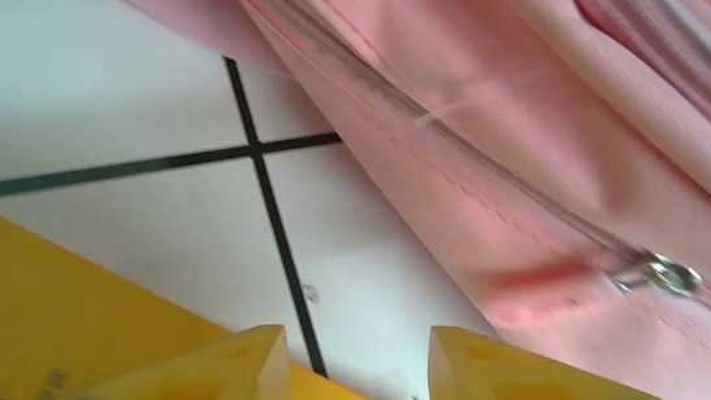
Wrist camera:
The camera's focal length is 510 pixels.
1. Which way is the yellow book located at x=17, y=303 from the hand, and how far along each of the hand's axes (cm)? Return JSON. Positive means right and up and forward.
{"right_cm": -6.6, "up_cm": 0.4, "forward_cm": 0.7}
